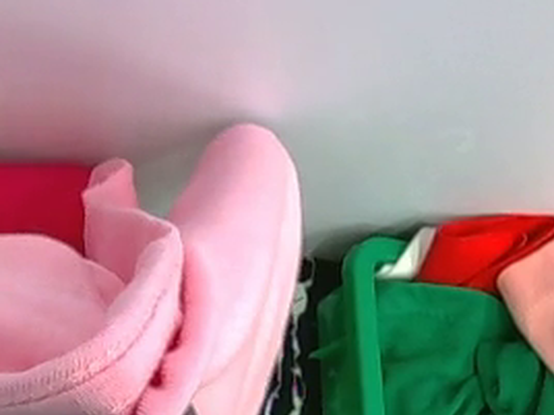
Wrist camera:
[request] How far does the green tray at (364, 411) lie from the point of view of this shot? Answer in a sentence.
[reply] The green tray at (364, 411) sits 0.37 metres from the camera.
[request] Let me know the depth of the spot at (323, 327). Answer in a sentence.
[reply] Looking through the camera, the spot at (323, 327) is about 0.43 metres away.
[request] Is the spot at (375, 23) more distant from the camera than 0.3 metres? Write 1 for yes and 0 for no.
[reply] 0
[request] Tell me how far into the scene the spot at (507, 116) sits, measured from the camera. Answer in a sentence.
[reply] In this image, the depth of the spot at (507, 116) is roughly 0.32 metres.
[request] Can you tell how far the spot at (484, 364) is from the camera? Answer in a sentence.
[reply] In this image, the depth of the spot at (484, 364) is roughly 0.40 metres.
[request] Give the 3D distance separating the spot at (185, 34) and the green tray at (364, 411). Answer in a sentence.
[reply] Measured in 3D, the distance from the spot at (185, 34) to the green tray at (364, 411) is 0.20 metres.
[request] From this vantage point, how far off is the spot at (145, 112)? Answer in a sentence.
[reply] The spot at (145, 112) has a depth from the camera of 0.30 metres.
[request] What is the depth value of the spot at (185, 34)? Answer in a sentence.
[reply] The camera sees the spot at (185, 34) at a depth of 0.26 metres.
